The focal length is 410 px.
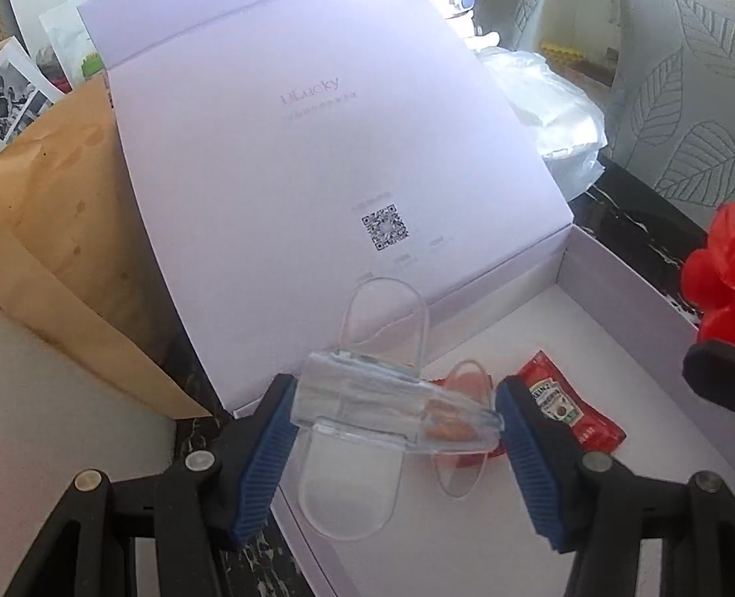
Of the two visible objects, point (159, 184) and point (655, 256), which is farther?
point (655, 256)

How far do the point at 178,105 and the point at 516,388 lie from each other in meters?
0.219

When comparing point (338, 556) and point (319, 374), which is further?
point (338, 556)

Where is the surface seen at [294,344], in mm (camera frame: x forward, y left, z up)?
(191, 35, -22)

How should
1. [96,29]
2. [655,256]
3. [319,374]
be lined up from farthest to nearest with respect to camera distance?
[655,256], [96,29], [319,374]

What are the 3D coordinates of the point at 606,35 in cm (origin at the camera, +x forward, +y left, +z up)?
(150.1, -122.8, 136.0)

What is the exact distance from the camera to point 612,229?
28.8 cm

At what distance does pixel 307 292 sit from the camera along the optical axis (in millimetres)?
194

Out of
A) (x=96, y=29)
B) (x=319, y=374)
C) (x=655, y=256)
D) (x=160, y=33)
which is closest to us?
(x=319, y=374)

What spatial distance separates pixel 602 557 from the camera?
0.048 m

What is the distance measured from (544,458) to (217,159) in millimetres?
197

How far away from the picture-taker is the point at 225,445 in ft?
0.276

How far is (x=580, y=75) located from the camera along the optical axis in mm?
1626

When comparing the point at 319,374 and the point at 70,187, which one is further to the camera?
the point at 70,187

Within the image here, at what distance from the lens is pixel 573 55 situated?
167.2 centimetres

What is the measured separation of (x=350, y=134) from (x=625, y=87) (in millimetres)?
402

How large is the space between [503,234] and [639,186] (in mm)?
226

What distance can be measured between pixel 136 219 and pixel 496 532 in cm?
26.8

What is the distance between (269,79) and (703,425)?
0.330 meters

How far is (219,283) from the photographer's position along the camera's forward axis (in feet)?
0.616

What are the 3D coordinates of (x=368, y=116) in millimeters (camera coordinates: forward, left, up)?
(206, 0, 99)

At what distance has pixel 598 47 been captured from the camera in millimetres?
1586

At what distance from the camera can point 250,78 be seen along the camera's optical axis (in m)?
0.201
